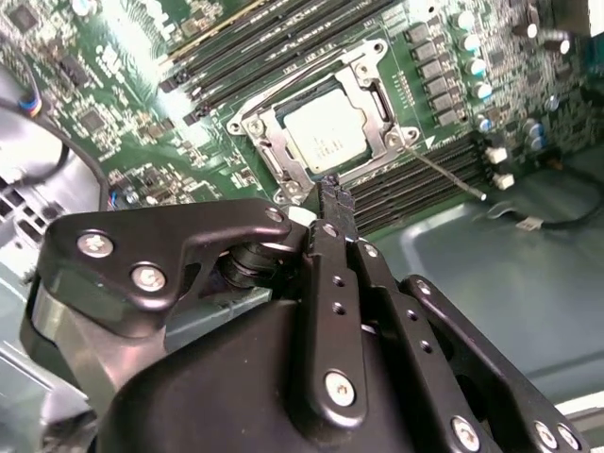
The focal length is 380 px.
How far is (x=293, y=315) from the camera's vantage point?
0.287ft

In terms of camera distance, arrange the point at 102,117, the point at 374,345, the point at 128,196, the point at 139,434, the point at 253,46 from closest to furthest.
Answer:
the point at 139,434
the point at 374,345
the point at 253,46
the point at 102,117
the point at 128,196

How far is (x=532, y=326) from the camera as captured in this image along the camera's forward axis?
0.572 feet

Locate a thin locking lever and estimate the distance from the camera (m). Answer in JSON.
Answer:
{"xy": [445, 172], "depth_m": 0.243}

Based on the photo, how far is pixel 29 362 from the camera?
22.1 cm

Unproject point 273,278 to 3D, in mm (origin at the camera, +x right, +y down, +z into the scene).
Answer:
(-9, 17, 117)

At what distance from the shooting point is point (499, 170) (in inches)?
8.89

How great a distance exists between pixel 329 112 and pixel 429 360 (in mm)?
165

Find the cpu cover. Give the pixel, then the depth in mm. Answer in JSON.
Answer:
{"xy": [377, 94], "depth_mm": 215}

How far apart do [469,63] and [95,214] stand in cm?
20.7

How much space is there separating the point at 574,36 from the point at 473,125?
0.07 m

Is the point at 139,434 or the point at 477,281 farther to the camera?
the point at 477,281

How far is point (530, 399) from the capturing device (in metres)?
0.09

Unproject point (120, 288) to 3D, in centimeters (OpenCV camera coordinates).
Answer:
(-3.2, 1.2, 6.6)

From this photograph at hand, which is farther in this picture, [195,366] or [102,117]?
[102,117]

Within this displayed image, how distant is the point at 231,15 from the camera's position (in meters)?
0.20

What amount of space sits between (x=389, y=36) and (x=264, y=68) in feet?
0.23

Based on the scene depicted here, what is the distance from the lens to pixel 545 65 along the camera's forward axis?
8.33 inches

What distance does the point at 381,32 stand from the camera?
0.20 m
